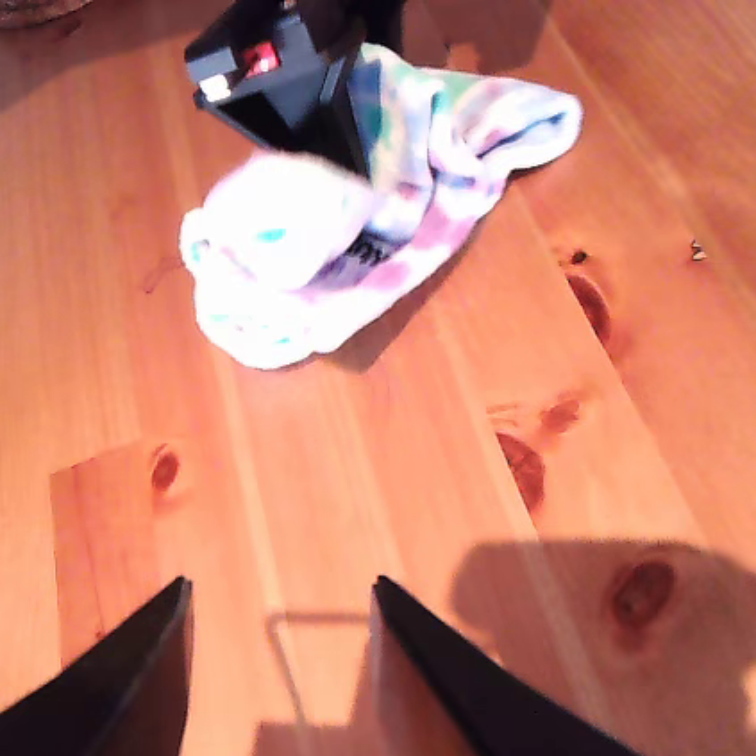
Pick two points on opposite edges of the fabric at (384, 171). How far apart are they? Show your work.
Physical span ≈ 16.7 cm
Edge pixels: (207, 335), (488, 77)
Apparent span = √((488 − 207)² + (335 − 77)²) = 381 px
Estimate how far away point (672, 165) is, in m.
0.32
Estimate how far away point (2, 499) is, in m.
0.37
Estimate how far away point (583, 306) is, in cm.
31.0
